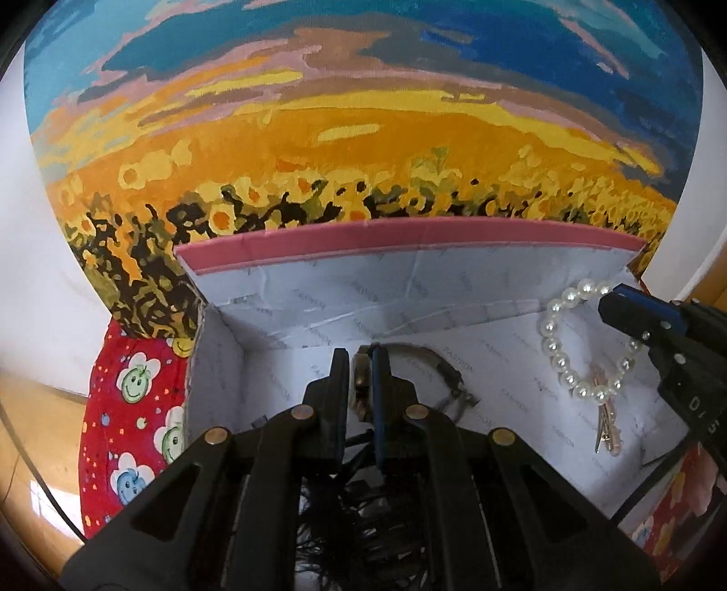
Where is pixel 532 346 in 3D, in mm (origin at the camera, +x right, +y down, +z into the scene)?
(116, 38, 158)

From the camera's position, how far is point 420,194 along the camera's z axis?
11.3 cm

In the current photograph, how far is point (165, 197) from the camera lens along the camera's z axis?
0.095 m

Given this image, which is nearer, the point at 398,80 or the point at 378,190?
the point at 398,80

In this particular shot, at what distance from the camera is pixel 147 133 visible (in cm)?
7.4

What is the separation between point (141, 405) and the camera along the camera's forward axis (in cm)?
12.6

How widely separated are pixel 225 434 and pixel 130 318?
0.459 ft

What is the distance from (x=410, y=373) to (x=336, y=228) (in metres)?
0.095

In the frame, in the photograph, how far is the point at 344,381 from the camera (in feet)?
0.317

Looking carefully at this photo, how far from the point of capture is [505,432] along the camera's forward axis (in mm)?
66

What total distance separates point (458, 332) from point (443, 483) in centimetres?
12.3

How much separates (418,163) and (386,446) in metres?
0.103

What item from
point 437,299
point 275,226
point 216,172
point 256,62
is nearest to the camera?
point 256,62

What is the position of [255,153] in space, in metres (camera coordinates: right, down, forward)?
(-0.039, -0.052, 0.091)

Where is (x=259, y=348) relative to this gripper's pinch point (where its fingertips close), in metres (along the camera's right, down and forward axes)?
(-0.058, -0.001, 0.023)

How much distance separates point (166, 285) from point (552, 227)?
199 mm

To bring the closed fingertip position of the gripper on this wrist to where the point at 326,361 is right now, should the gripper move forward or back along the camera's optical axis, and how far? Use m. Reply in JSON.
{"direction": "forward", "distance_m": 0.023}

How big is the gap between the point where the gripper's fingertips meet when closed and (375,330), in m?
0.031

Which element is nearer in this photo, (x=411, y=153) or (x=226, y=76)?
(x=226, y=76)

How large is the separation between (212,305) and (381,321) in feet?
0.291

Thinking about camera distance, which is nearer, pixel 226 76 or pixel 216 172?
pixel 226 76

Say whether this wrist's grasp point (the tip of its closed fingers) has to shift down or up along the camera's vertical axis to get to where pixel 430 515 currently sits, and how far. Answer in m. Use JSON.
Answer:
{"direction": "down", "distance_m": 0.018}

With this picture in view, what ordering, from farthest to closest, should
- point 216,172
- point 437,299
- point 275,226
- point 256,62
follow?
1. point 437,299
2. point 275,226
3. point 216,172
4. point 256,62

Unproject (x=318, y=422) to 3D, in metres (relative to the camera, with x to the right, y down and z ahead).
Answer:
(-0.012, 0.040, 0.077)

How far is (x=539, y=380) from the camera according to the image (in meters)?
0.142

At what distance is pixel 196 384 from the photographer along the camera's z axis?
0.095m

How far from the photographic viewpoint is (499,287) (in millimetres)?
144
